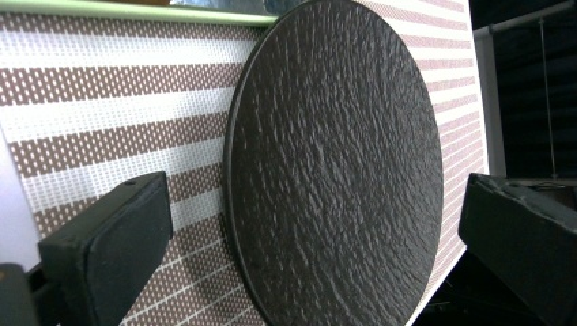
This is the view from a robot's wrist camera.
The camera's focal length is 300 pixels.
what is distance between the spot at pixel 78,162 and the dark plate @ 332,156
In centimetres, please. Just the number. 12.4
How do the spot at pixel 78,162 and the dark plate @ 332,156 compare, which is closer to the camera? spot at pixel 78,162
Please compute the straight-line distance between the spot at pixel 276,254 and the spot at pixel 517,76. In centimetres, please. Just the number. 162.8
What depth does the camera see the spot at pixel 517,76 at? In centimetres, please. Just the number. 131.6
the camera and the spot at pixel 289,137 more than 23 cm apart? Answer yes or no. no
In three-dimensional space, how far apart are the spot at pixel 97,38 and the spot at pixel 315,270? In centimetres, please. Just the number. 14.1
